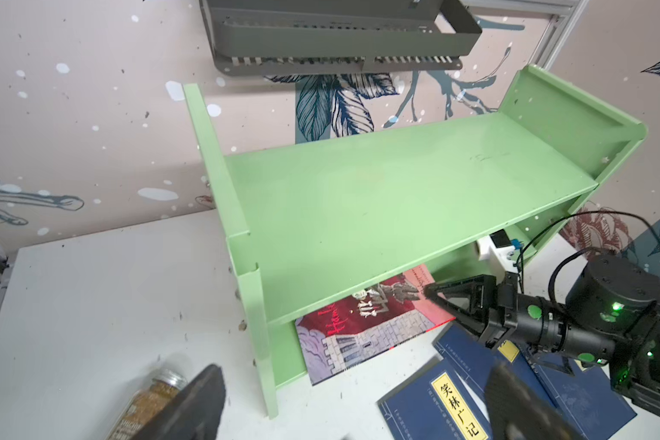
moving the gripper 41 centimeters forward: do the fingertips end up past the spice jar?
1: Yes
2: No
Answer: 1
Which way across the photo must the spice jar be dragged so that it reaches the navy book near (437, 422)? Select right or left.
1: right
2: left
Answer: 1
